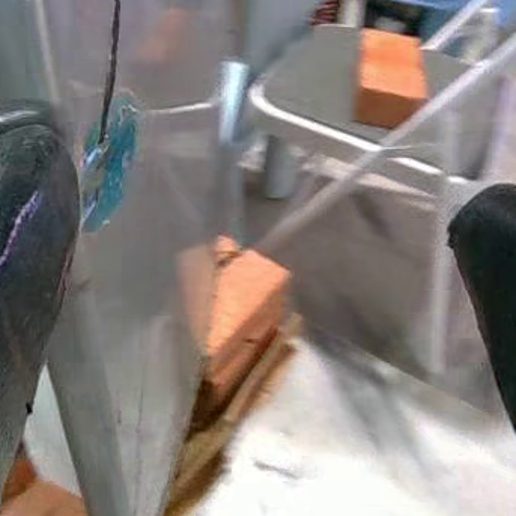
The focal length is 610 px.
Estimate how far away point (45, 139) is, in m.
0.096
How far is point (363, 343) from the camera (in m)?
1.046
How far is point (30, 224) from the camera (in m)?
0.078
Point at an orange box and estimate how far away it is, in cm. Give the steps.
Position in the image: (390, 92)
Endpoints: (358, 76), (424, 82)
Size in the image = √((424 - 358)² + (82 - 76)²) = 66 px
Physical size ≈ 9.7 cm
Depth = focal length · physical size / size in the image = 610 · 9.7 / 66 = 89.7 cm
